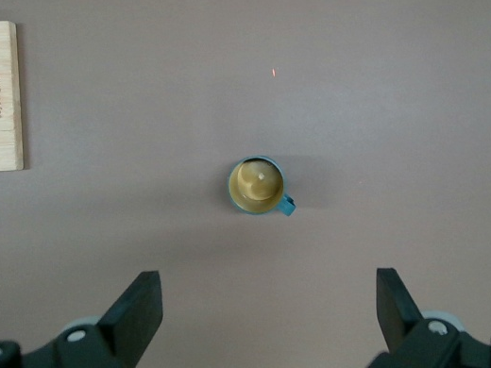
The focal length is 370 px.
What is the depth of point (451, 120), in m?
0.613
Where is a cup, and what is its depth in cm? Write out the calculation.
Position in the image: (256, 179)
Endpoints: (261, 156), (261, 213)
Size in pixels = 213 - 156 = 57 px
Real size: about 9.3 cm
Distance from the camera = focal length * real size / size in pixels = 370 * 9.3 / 57 = 60.4 cm
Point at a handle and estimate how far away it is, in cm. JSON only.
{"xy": [287, 205], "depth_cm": 52.7}
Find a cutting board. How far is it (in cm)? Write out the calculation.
Position in the image: (4, 90)
Endpoints: (6, 22), (6, 170)
Size in pixels = 170 - 22 = 148 px
Real size: about 23.6 cm
Distance from the camera = focal length * real size / size in pixels = 370 * 23.6 / 148 = 59.0 cm
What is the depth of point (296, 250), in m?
0.601
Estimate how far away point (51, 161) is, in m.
0.591
